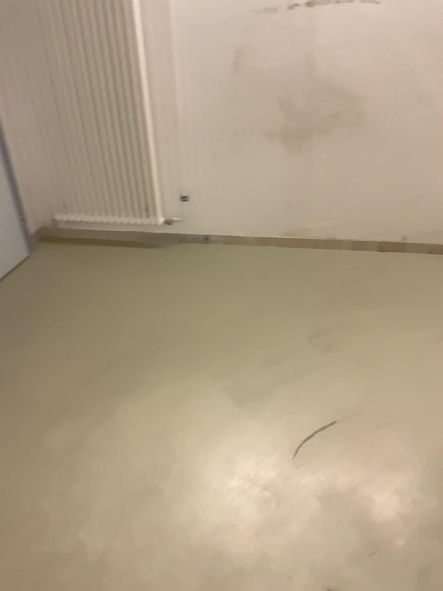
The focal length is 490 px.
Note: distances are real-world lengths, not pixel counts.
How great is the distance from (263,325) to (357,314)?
0.49m

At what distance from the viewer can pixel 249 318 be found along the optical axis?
252 cm

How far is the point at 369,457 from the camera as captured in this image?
176cm

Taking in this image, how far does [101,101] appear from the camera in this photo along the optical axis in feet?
9.04

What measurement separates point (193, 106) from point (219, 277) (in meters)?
0.98

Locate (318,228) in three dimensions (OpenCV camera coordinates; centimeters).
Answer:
(61, -38, 305)

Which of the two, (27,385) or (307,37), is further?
(307,37)

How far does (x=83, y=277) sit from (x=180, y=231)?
69 cm

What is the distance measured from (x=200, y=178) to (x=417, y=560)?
225 cm

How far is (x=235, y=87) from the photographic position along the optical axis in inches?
105

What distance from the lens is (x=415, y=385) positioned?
2049 millimetres

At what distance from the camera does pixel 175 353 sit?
7.56 ft

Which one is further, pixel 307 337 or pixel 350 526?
pixel 307 337

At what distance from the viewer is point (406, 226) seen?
2957 mm

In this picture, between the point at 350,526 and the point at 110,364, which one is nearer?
the point at 350,526

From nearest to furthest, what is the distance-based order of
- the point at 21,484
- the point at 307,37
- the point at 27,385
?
1. the point at 21,484
2. the point at 27,385
3. the point at 307,37

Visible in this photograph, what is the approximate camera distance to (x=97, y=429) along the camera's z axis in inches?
75.4

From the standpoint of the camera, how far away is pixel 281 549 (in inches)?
58.8

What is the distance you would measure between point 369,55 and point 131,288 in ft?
5.78

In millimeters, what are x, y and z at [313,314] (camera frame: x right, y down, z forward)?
(481, 128, 2527)

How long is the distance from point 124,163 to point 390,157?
1542mm

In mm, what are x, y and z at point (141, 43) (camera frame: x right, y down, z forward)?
(-428, -1315, 2629)

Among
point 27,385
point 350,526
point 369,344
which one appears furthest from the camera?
point 369,344
